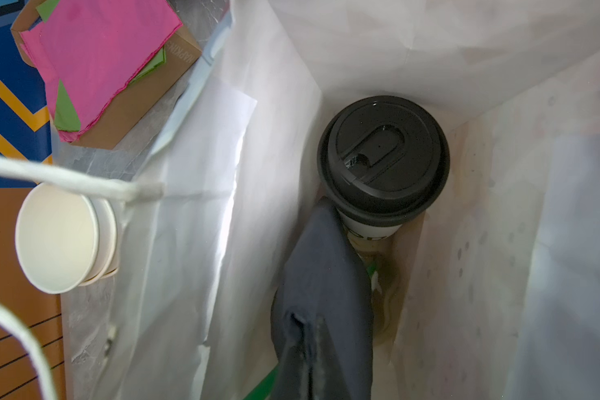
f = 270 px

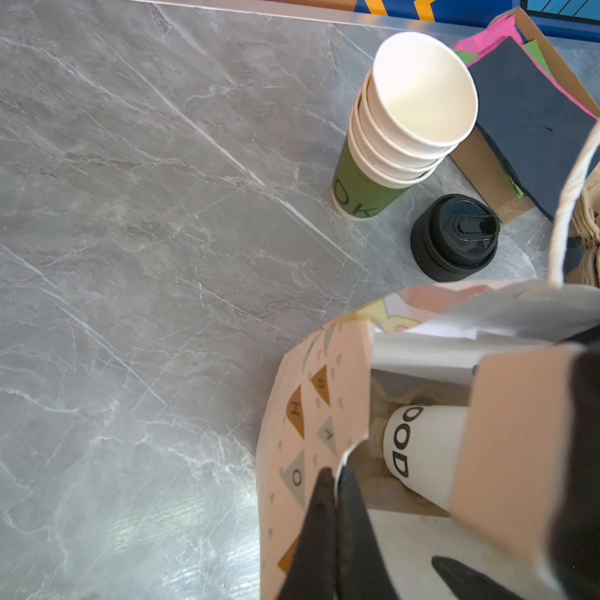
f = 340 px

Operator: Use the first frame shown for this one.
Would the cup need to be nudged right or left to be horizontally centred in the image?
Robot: Right.
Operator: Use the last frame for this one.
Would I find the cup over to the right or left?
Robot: Right.
